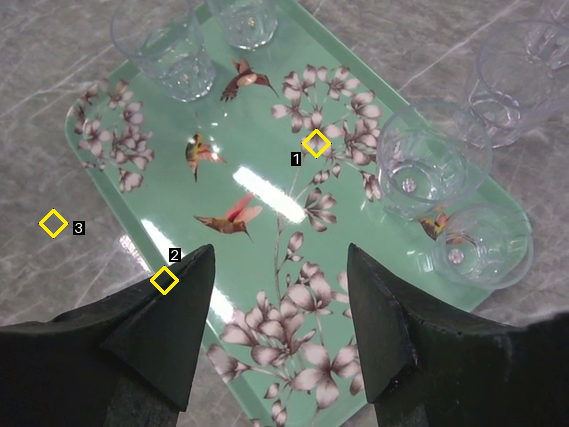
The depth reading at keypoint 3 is 39.7 cm.
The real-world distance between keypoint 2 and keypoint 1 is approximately 29.0 cm.
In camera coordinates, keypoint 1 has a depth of 37.0 cm.
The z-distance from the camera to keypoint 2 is 10.2 cm.
